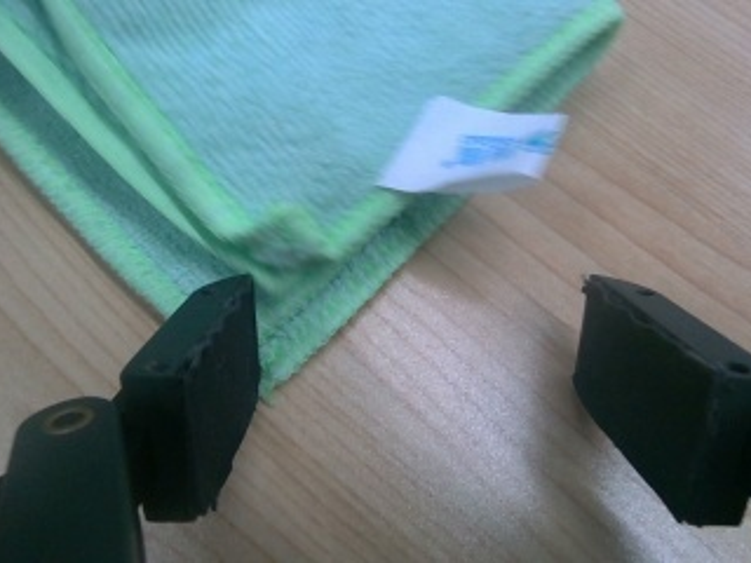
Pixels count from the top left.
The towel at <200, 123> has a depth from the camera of 4.2 in.
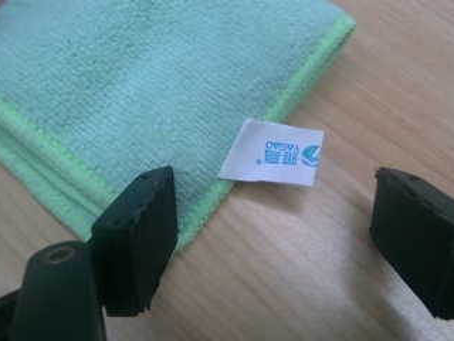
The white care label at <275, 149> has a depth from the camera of 4.3 in.
